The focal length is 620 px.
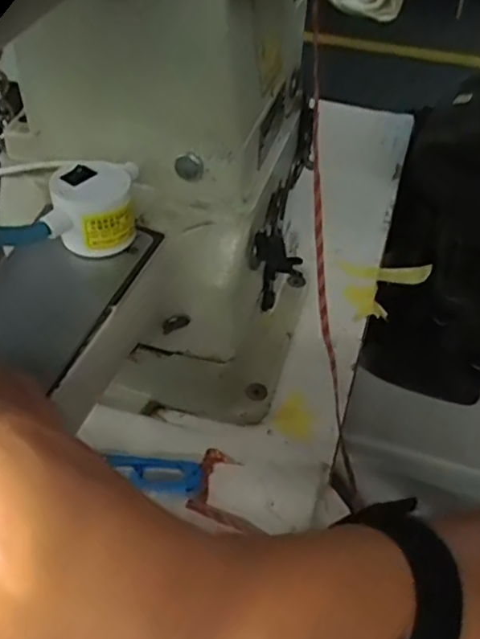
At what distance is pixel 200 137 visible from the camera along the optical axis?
311 millimetres

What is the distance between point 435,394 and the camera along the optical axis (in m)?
0.690

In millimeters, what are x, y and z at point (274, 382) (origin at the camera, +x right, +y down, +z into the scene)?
(25, 47, 449)

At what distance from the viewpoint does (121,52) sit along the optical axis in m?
0.298

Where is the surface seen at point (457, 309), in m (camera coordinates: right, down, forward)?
(0.208, -0.009, 0.584)

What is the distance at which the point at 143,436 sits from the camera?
396 mm

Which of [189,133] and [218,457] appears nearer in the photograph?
[189,133]

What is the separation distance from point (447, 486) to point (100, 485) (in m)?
0.573

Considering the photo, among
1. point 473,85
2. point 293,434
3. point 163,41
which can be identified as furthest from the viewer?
point 473,85

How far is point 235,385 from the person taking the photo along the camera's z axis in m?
0.429

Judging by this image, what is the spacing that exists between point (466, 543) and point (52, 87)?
0.977ft

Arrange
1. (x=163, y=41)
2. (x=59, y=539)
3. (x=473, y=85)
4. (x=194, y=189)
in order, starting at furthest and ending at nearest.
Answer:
1. (x=473, y=85)
2. (x=194, y=189)
3. (x=163, y=41)
4. (x=59, y=539)

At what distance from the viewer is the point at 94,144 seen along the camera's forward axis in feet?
1.089

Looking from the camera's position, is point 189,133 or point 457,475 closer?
point 189,133

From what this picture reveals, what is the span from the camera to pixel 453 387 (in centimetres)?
66.9

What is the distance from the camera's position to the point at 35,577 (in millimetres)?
156

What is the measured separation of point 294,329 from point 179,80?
0.731 ft

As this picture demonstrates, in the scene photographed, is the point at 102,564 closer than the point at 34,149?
Yes

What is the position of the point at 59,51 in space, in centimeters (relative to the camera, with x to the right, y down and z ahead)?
(-8.4, -12.5, 30.7)

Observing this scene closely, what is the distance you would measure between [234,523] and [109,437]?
101 millimetres

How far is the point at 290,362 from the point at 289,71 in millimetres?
195

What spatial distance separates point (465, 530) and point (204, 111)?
23.3 cm

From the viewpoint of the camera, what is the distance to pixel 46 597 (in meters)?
0.155
